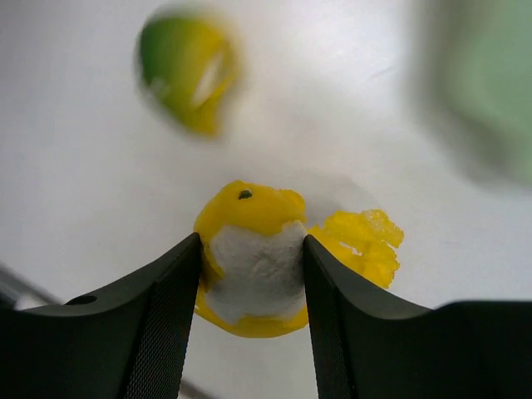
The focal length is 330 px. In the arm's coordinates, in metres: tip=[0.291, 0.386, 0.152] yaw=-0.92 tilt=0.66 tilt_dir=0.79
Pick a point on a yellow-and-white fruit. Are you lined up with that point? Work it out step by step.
Yellow-and-white fruit: pixel (249, 212)
Going straight down, the gripper lands at: (252, 240)
Offset right in the picture ≈ 0.002 m
Offset up in the picture ≈ 0.017 m
Picture right, in the arm's axes = (cos(yaw), sin(yaw)) = (cos(-0.92), sin(-0.92)) = (0.606, -0.796)
Picture up, in the arm's axes = (-sin(yaw), cos(yaw)) = (0.796, 0.606)
Move = offset right · picture right + offset up · picture up = 0.002 · (0.606, -0.796) + 0.017 · (0.796, 0.606) = (0.015, 0.009) m
Target = tip + move = (0.291, 0.386) + (0.015, 0.009) = (0.306, 0.395) m
Distance to move = √(0.015² + 0.009²) = 0.017 m
Lined up (within 0.02 m)? 0.017 < 0.02, so yes
